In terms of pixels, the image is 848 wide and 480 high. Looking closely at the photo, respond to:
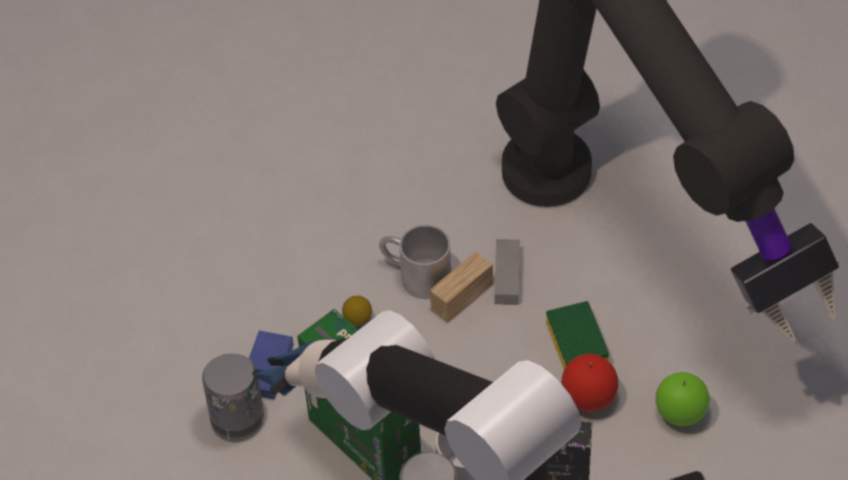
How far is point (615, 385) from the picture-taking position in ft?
9.443

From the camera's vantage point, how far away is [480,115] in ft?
10.656

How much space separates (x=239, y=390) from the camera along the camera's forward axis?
2821 mm

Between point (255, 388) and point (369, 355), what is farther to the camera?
point (255, 388)

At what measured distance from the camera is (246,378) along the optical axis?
9.294ft

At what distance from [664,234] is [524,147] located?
243 millimetres

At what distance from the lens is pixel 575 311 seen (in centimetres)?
298.3

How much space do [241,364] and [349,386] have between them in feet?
1.750

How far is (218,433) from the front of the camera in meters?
2.900

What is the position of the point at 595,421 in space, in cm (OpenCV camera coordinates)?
(23.3, 24.7, 290.3)

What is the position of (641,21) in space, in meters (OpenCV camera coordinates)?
(0.270, -0.271, 2.651)

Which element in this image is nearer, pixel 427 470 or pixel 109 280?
pixel 427 470

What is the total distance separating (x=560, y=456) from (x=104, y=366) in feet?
2.277

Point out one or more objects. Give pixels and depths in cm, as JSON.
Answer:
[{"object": "sponge", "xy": [575, 332], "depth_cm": 296.1}, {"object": "mug", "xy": [420, 258], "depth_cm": 307.5}]

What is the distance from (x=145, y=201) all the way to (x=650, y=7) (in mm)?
893

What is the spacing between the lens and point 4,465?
289.2 centimetres

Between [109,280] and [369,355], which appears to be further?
[109,280]

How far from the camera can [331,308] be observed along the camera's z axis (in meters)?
3.035
